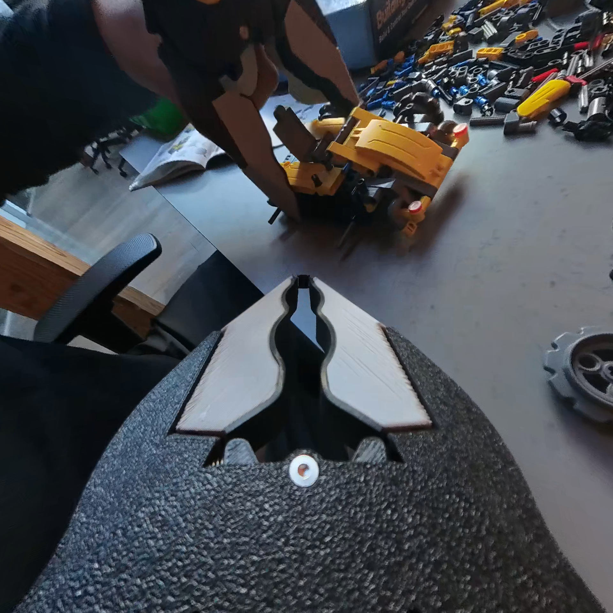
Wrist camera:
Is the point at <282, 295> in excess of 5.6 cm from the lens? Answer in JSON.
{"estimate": true}
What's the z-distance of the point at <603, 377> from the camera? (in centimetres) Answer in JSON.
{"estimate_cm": 10.0}
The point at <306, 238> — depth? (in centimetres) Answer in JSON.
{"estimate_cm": 22.1}
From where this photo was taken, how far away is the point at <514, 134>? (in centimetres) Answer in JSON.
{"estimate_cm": 18.6}
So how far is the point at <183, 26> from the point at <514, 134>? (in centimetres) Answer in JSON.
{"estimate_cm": 22.4}
